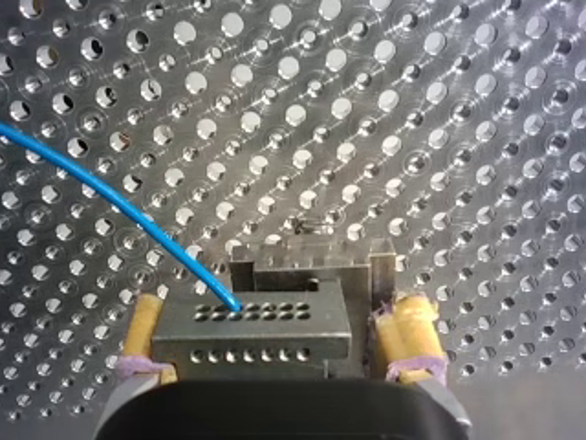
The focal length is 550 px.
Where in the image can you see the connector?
(248, 347)

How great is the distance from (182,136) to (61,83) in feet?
0.194

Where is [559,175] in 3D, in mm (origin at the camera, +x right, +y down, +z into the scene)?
(131, -22, 277)

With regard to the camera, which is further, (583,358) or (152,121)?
(583,358)

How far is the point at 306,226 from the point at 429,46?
102 mm

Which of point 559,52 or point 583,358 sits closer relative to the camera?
point 559,52

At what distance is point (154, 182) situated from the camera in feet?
0.902

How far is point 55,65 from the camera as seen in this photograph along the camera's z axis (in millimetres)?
251

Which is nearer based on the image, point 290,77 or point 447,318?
point 290,77

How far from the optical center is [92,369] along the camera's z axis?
324 millimetres

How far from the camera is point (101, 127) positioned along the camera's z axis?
263 mm

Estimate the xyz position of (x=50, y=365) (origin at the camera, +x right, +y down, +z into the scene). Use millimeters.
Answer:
(-144, 87, 323)

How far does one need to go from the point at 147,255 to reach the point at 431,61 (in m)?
0.172

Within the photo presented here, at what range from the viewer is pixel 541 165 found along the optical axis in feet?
0.902

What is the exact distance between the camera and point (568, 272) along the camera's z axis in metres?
0.299

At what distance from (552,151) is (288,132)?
0.417ft

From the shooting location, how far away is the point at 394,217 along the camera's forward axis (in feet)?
0.936

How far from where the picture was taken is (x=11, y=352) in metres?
0.318
